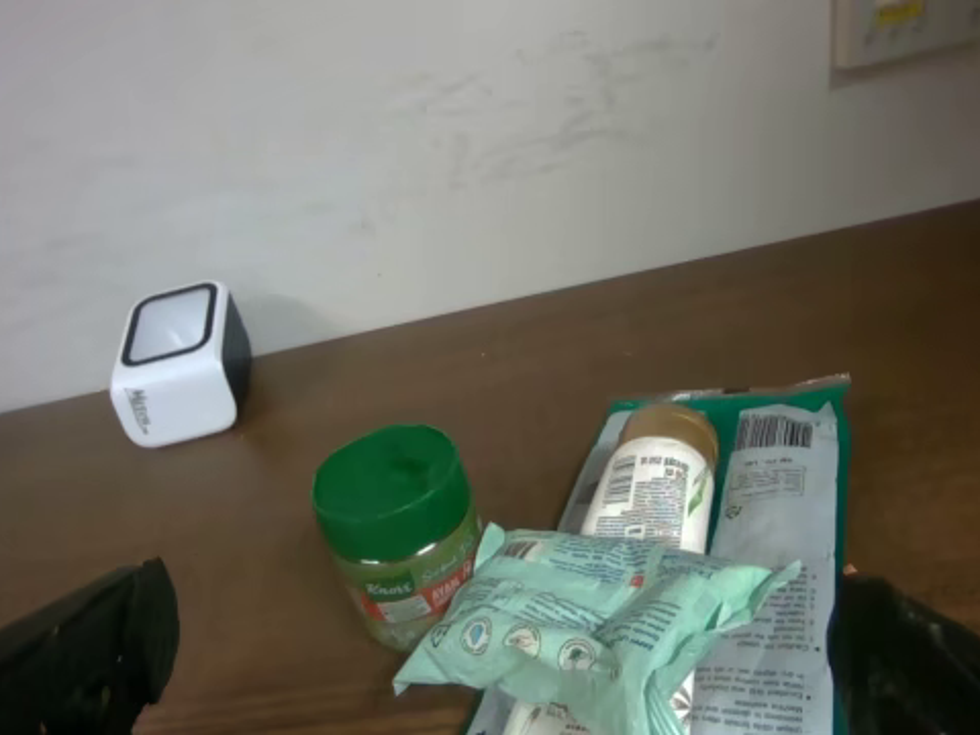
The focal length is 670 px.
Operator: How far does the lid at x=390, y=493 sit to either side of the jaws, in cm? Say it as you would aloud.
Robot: left: four centimetres
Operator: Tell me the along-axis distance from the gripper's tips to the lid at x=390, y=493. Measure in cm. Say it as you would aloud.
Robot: fifteen centimetres
